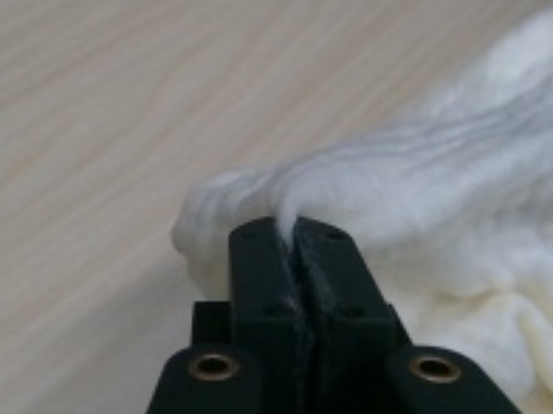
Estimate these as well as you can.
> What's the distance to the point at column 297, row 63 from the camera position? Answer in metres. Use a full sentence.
The point at column 297, row 63 has a depth from the camera of 0.278 metres.
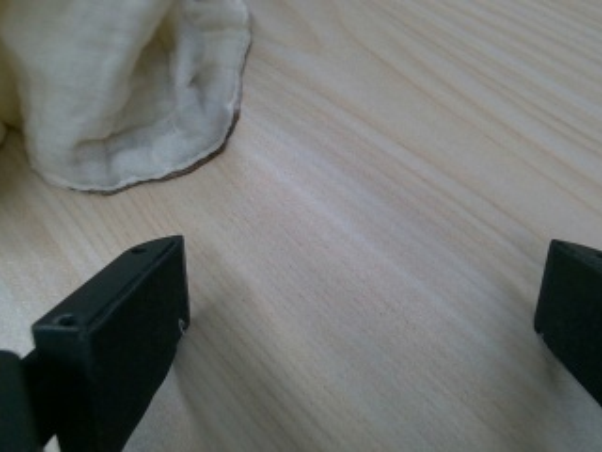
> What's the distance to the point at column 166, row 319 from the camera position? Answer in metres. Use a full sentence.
The point at column 166, row 319 has a depth from the camera of 0.077 metres.
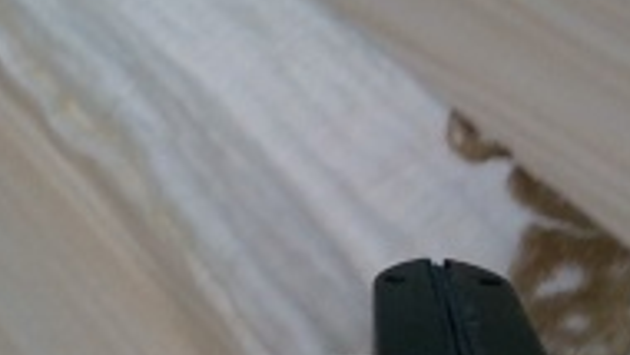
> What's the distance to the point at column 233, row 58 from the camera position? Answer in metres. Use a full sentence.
The point at column 233, row 58 has a depth from the camera of 0.182 metres.
